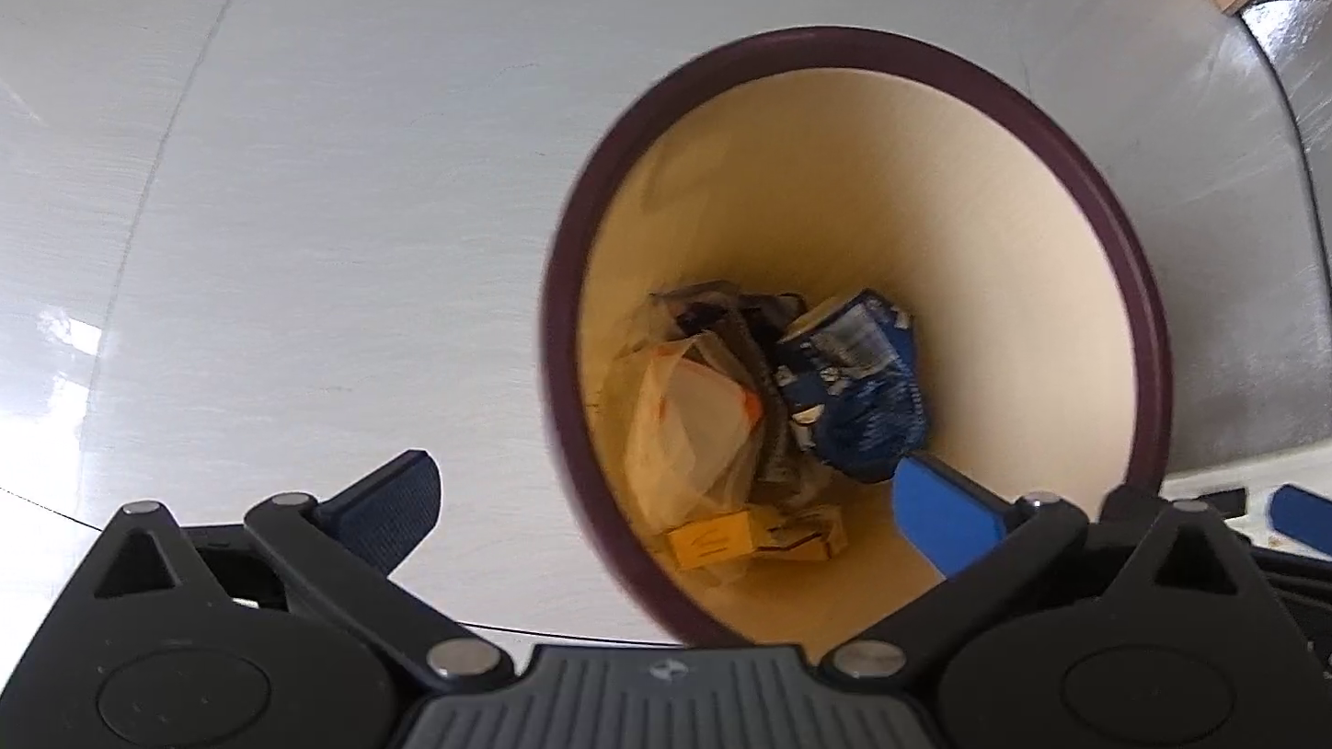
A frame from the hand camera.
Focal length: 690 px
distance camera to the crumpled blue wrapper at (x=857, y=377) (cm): 36.8
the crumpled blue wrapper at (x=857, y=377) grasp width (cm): 7.5
